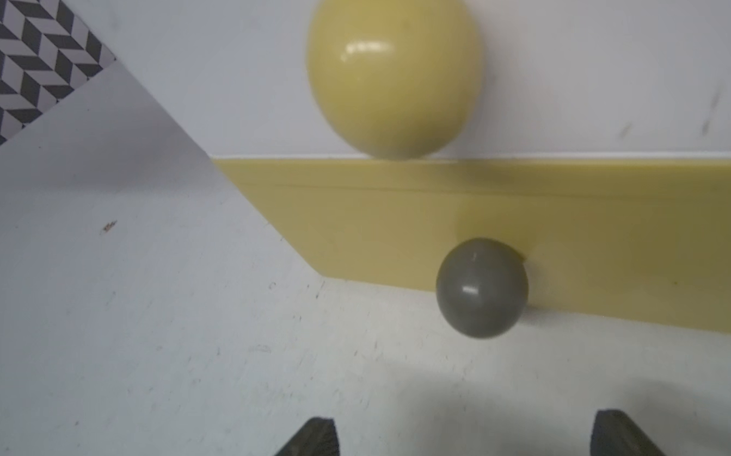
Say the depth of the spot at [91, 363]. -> 214 millimetres
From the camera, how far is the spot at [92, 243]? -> 281 millimetres
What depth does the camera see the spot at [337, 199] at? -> 128 millimetres
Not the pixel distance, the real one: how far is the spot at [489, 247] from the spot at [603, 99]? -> 50 millimetres
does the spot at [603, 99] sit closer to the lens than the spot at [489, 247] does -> yes
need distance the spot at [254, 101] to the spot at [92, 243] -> 225 millimetres
